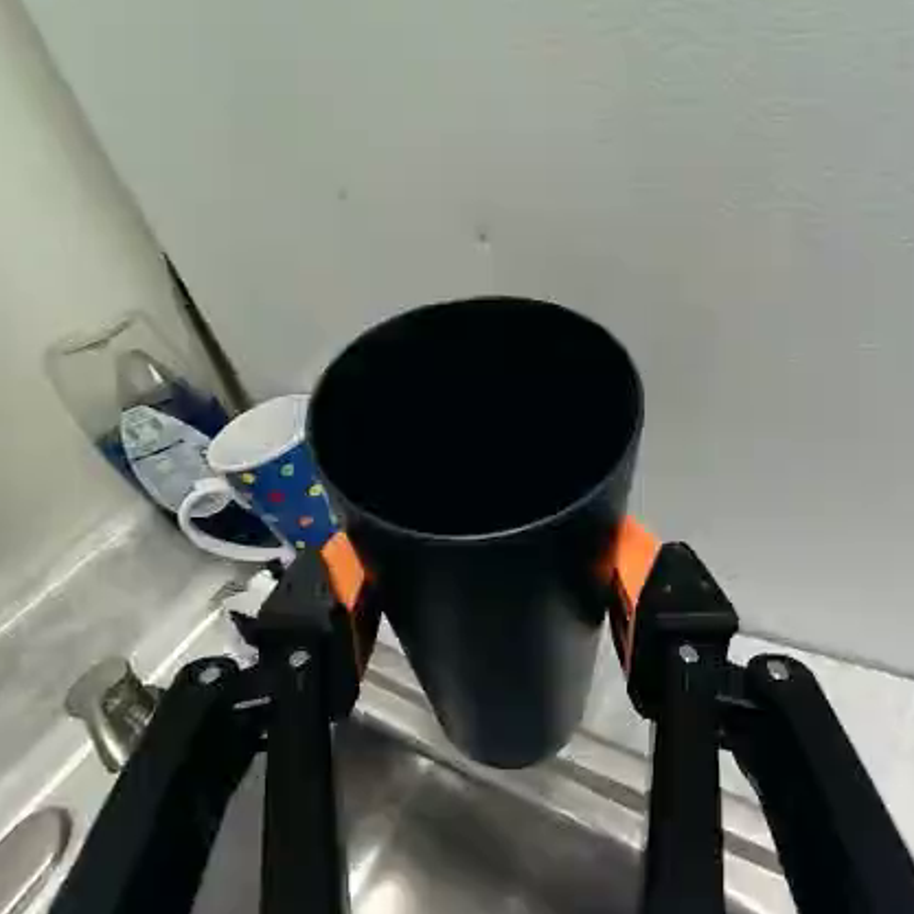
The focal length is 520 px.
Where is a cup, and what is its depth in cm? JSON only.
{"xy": [261, 459], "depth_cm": 35.8}
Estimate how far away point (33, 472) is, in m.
0.387
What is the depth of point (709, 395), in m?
0.247
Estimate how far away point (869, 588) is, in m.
0.265
